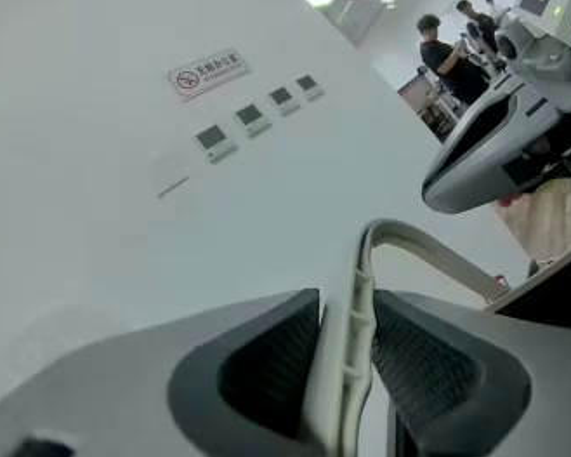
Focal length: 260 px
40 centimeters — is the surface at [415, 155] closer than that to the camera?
No
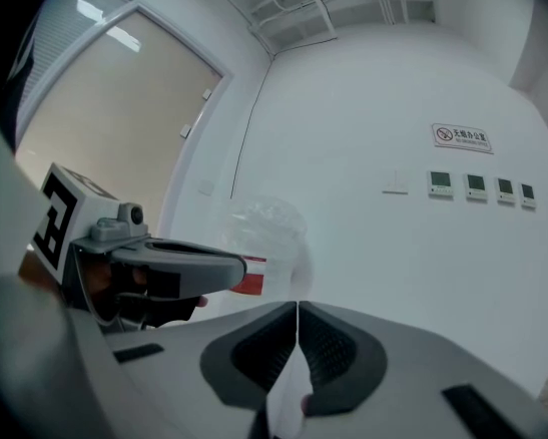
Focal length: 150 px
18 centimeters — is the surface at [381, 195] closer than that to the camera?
No
